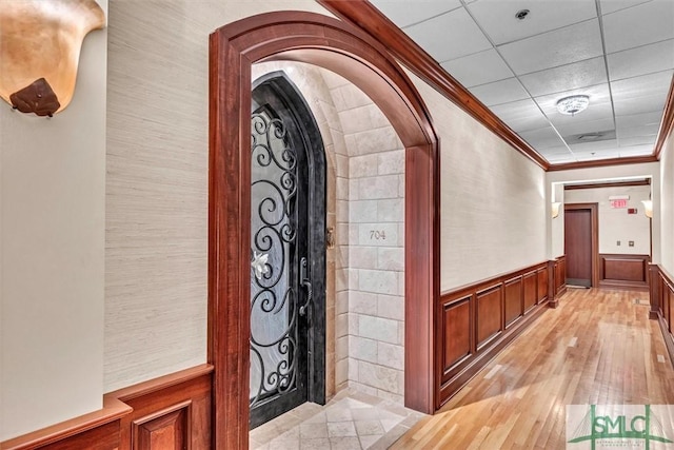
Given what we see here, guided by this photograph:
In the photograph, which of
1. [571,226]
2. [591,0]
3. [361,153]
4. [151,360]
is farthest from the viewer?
[571,226]

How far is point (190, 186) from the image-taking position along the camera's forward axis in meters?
1.32

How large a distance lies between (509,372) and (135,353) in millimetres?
3655

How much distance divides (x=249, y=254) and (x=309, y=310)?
5.64 ft

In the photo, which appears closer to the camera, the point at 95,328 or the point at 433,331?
the point at 95,328

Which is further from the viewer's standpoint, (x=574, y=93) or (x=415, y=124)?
(x=574, y=93)

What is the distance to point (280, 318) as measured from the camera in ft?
9.61

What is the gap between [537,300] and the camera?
6.08 m

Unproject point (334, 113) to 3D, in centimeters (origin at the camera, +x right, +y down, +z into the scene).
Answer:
(-2, -92, 312)

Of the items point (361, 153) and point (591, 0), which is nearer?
point (591, 0)

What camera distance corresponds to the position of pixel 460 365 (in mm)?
3396

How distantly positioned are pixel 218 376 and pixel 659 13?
3067 millimetres

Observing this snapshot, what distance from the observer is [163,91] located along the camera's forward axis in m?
1.26

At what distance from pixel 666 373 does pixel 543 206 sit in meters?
3.63

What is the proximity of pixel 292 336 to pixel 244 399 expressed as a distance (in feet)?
5.23

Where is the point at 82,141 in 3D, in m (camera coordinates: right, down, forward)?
(-0.66, -0.22, 0.98)

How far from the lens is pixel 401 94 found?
8.30 feet

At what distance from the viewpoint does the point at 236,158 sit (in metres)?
1.41

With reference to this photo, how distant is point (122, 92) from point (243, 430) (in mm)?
1257

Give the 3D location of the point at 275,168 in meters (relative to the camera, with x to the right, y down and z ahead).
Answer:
(-0.47, -0.43, 2.87)

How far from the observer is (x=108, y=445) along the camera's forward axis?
3.33 ft

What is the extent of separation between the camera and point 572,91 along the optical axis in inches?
135

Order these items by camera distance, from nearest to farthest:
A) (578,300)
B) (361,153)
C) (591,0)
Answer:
(591,0), (361,153), (578,300)
